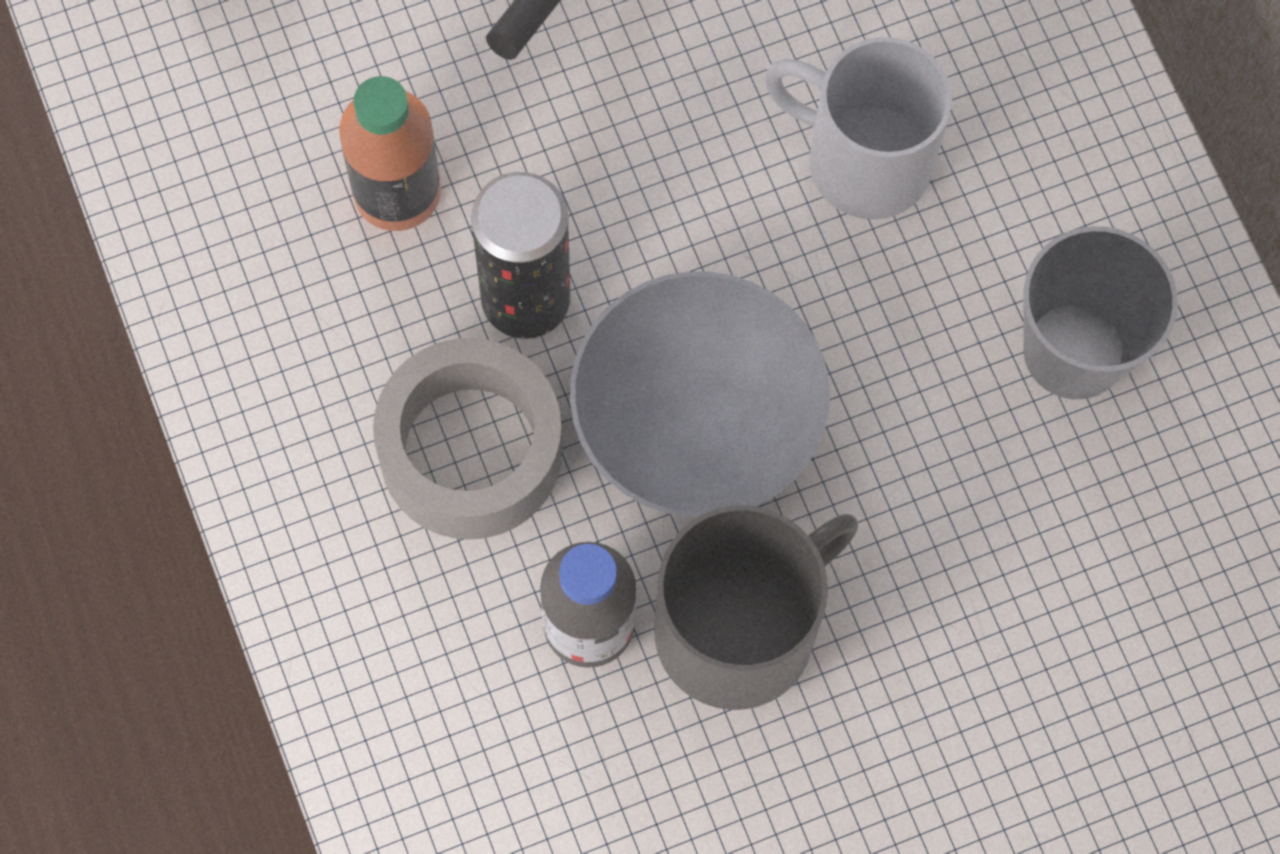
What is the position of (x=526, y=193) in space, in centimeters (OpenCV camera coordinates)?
(-6.2, -12.8, 150.1)

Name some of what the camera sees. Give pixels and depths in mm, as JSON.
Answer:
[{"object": "cup", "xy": [1094, 310], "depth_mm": 1624}]

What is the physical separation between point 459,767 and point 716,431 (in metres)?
0.245

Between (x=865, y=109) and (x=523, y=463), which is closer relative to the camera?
(x=523, y=463)

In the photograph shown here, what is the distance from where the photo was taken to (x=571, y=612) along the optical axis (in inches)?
57.97

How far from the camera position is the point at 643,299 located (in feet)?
5.201

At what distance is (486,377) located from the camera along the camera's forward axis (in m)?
1.583

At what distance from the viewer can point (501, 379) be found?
5.169 feet

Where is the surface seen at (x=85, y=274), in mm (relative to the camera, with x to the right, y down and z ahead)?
(-472, -130, 2338)

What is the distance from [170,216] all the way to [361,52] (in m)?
0.155

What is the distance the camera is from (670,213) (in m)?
1.643

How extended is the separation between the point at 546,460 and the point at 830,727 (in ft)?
0.721

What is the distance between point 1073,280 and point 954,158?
0.115m

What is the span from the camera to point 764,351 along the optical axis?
160.0 cm

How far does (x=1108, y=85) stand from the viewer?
167.3cm

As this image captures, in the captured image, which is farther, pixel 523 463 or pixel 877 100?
pixel 877 100

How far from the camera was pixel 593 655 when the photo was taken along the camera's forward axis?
1529 millimetres
